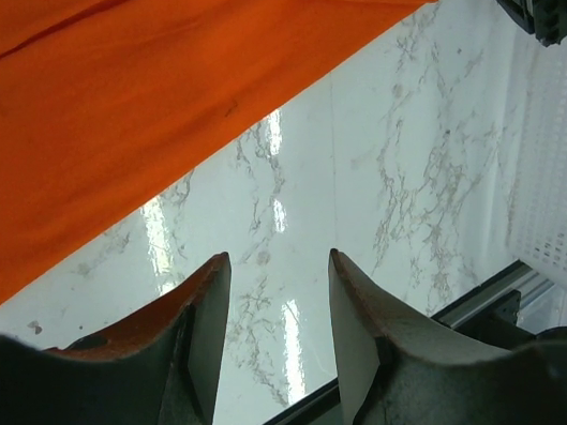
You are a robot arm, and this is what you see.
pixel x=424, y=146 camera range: 17 inches
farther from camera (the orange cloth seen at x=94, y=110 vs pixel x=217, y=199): pixel x=217, y=199
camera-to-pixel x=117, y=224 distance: 10 inches
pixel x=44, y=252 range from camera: 9 inches
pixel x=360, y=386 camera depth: 4 inches
